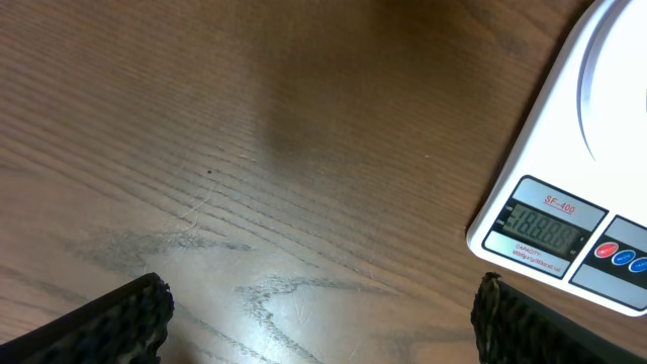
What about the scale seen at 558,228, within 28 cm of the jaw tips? yes
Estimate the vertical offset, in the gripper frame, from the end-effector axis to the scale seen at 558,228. 4.9 cm down
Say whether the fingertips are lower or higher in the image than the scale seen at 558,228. lower
